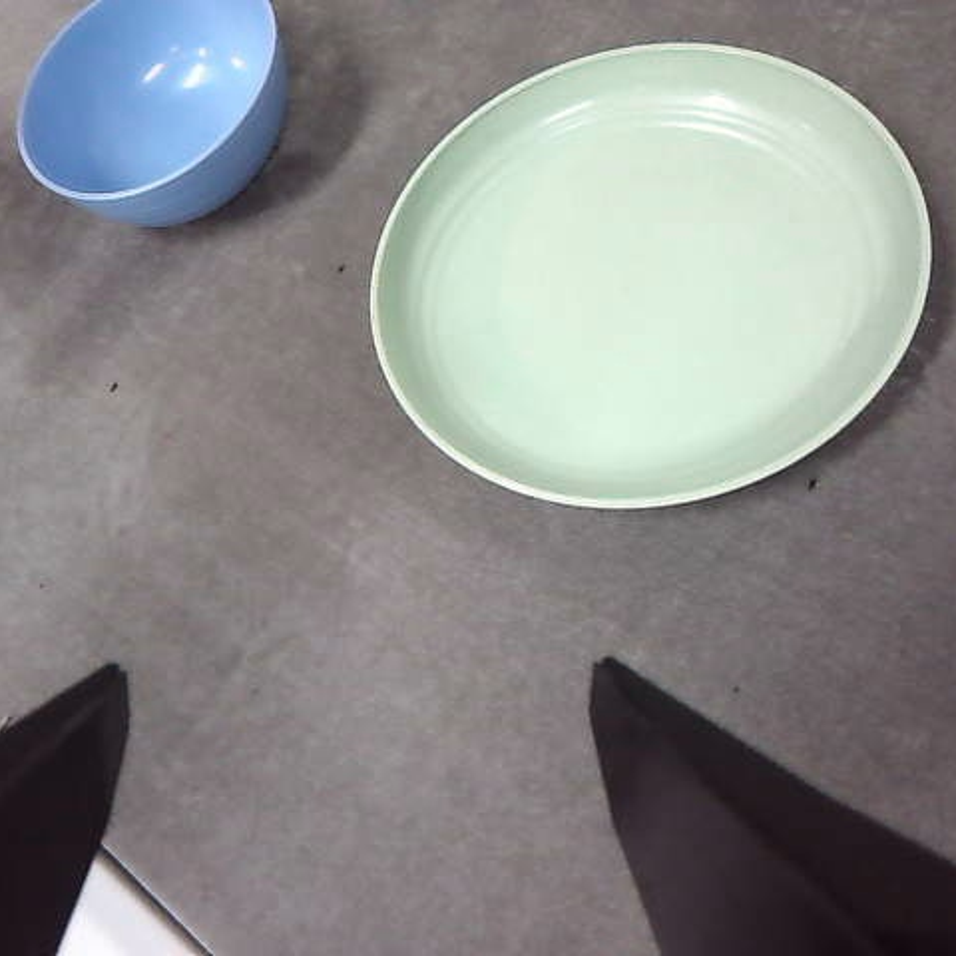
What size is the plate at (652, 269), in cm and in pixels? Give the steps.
Real size ≈ 19.9 cm
Edge pixels: (373, 275), (929, 275)
Size in the image = 929 − 373 = 556 px
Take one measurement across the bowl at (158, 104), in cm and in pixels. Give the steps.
Real size ≈ 13.5 cm
Edge pixels: (18, 113), (283, 113)
Size in the image = 283 − 18 = 265 px
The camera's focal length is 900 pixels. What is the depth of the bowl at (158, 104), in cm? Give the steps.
Distance from the camera = focal length × real size / size in the image = 900 × 13.5 / 265 = 45.8 cm
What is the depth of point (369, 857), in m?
0.316
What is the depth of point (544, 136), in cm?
39.0
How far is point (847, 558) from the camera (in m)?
0.303
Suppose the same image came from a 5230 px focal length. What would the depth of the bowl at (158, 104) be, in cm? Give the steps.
Distance from the camera = focal length × real size / size in the image = 5230 × 13.5 / 265 = 266.4 cm
